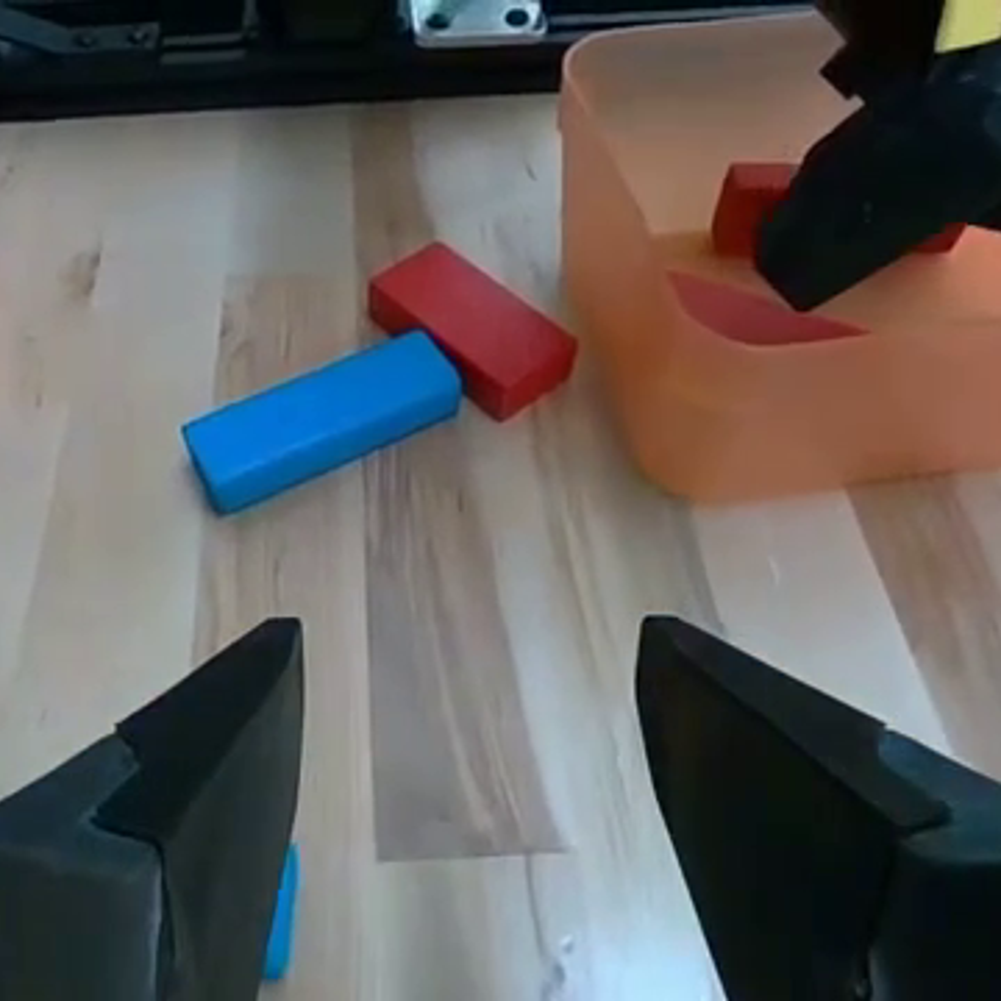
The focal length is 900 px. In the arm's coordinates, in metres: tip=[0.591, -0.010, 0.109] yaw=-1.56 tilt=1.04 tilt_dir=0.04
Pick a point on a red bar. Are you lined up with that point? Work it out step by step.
Red bar: pixel (471, 329)
Going straight down, the gripper lands at: (453, 900)
Gap right in the image ≈ 0.012 m
Gap up in the image ≈ 0.152 m
Image right, in the arm's axes = (cos(yaw), sin(yaw)) = (cos(-1.56), sin(-1.56)) = (0.011, -1.000)
Image up, in the arm's axes = (-sin(yaw), cos(yaw)) = (1.000, 0.011)
Move = gap right * image right + gap up * image up = 0.012 * (0.011, -1.000) + 0.152 * (1.000, 0.011) = (0.152, -0.010) m
Goal = tip + move = (0.591, -0.010) + (0.152, -0.010) = (0.743, -0.020) m
Distance to move = sqrt(0.152^2 + (-0.010)^2) = 0.152 m
Lined up (within 0.02 m)? 0.152 >= 0.02, so no
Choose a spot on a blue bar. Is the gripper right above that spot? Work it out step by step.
Blue bar: pixel (321, 421)
Going straight down, the gripper lands at: (453, 900)
Gap right in the image ≈ -0.032 m
Gap up in the image ≈ 0.118 m
Image right, in the arm's axes = (cos(yaw), sin(yaw)) = (cos(-1.56), sin(-1.56)) = (0.011, -1.000)
Image up, in the arm's axes = (-sin(yaw), cos(yaw)) = (1.000, 0.011)
Move = gap right * image right + gap up * image up = -0.032 * (0.011, -1.000) + 0.118 * (1.000, 0.011) = (0.118, 0.033) m
Goal = tip + move = (0.591, -0.010) + (0.118, 0.033) = (0.709, 0.023) m
Distance to move = sqrt(0.118^2 + 0.033^2) = 0.123 m
Lined up (within 0.02 m)? 0.123 >= 0.02, so no
